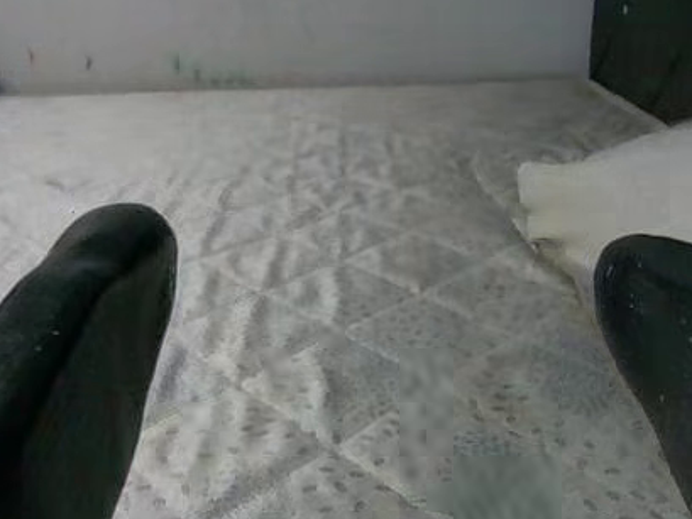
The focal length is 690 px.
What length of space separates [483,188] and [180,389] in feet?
1.58

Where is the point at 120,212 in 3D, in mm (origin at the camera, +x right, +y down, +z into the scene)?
(-32, -7, 99)

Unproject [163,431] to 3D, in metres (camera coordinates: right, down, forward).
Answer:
(-0.116, 0.109, 0.445)

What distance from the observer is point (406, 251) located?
2.236 feet

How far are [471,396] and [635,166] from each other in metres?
0.22

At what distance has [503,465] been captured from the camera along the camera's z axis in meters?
0.42

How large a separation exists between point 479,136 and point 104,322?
3.277 feet

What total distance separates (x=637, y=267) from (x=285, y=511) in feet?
1.09

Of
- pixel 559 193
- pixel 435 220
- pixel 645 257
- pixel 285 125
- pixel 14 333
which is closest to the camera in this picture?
pixel 14 333

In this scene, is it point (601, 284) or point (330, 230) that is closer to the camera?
point (601, 284)

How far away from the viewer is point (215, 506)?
0.39 m

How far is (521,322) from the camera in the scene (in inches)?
22.15

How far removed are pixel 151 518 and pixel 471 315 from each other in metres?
0.30

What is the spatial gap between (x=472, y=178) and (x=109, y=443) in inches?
32.09

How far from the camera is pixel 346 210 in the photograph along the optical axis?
0.78m

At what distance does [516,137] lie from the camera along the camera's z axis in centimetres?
101.3

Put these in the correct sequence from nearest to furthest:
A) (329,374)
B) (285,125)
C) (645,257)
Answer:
1. (645,257)
2. (329,374)
3. (285,125)

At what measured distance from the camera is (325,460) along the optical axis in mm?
421

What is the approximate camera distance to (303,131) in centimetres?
107.7

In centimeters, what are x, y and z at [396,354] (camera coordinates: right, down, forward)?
(3.8, 7.0, 51.9)

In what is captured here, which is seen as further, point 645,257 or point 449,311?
point 449,311

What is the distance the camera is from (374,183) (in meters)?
0.85

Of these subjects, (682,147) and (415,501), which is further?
(682,147)
